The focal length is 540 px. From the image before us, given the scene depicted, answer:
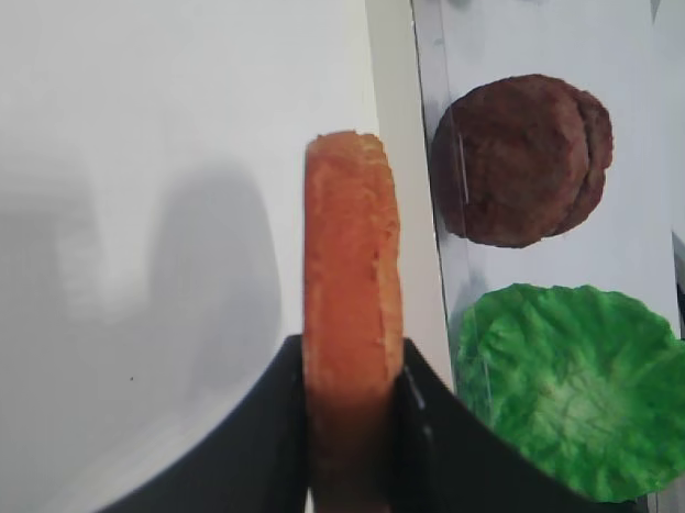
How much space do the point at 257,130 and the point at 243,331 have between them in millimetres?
87

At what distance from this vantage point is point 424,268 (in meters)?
0.281

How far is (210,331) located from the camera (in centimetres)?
21.9

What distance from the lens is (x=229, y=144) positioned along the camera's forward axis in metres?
0.225

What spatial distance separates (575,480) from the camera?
11.61 inches

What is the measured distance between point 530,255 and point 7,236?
0.319m

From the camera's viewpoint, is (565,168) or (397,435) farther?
(565,168)

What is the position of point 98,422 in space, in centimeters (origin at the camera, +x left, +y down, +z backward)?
(8.4, 5.7, -19.1)

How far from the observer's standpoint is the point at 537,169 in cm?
25.6

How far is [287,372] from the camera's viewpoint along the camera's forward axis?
0.323 ft

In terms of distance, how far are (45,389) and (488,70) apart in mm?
304

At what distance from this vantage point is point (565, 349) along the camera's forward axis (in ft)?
0.952

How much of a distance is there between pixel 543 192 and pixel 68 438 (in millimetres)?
219

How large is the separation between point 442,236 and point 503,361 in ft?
0.272

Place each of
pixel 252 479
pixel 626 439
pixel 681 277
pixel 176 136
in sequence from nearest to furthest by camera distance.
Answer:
pixel 252 479
pixel 176 136
pixel 626 439
pixel 681 277

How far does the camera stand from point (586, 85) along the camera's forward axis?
446 mm

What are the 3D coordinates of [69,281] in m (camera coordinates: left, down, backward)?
(0.093, 0.008, -0.185)

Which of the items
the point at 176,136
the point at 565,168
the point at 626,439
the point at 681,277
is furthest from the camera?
the point at 681,277

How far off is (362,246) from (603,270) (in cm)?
43.9

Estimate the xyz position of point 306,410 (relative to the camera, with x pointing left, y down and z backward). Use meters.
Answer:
(0.006, 0.026, -0.094)

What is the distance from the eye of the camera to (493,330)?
30.6cm

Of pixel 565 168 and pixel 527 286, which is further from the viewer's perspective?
pixel 527 286
